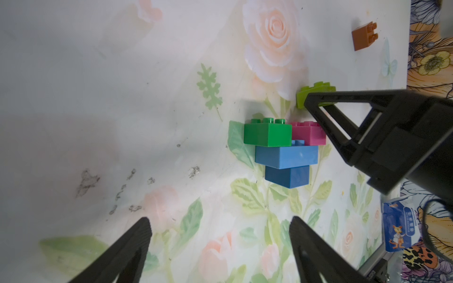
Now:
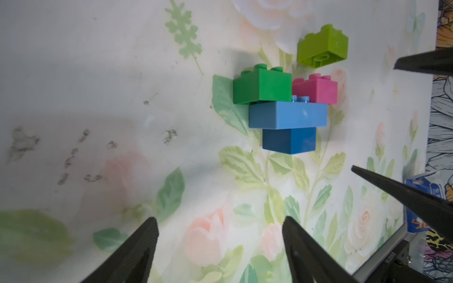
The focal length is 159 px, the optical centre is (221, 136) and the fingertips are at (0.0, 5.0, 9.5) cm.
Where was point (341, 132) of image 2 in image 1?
[328, 162]
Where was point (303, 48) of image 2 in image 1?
[300, 98]
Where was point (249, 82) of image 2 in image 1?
[259, 130]
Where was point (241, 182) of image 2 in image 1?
[247, 208]
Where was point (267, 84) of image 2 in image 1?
[274, 135]
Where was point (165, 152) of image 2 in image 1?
[189, 185]
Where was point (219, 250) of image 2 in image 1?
[226, 269]
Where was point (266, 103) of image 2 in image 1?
[271, 146]
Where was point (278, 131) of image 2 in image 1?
[280, 170]
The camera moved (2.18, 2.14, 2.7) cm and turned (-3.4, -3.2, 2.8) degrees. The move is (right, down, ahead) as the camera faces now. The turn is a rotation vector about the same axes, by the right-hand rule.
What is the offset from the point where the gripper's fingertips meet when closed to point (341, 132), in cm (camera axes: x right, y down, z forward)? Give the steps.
Same point in image 1: (328, 162)
Lens distortion: small, but non-square pixels can throw off triangulation
Depth by eye ≈ 21.8 cm
Right of the camera = (x - centre x) · depth / focal length = (341 - 221) · 21.8 / 159 = 16.5 cm
Down from the camera = (y - centre y) · depth / focal length = (132 - 136) · 21.8 / 159 = -0.5 cm
From the fingertips = (right, down, depth) - fingertips = (16.5, -0.5, 21.8) - (0.0, 5.0, 9.5) = (16.5, -5.5, 12.3) cm
Between the fingers? no
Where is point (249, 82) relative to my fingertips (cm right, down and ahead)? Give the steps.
Same point in image 1: (259, 130)
Lens distortion: small
With the camera's turn undone = (259, 130) rotated by (3.4, 3.2, -2.8) degrees = (268, 118)
Parallax in y = 118 - 82 = 36 px
Pixels from centre = 118 - 136 = -18 px
Depth = (focal length · move down - pixels from centre · move ahead) / parallax = (159 · 2.14 - (-18) · 2.7) / 36 = (340.26 - (-48.6)) / 36 = 388.86 / 36 = 10.8 cm
Right of the camera ≈ 1.9 cm
Down from the camera ≈ -3.5 cm
From the fingertips = (right, down, depth) - fingertips = (1.9, -3.5, 10.8) - (0.0, 5.0, 9.5) = (1.9, -8.5, 1.3) cm
Between the fingers? no
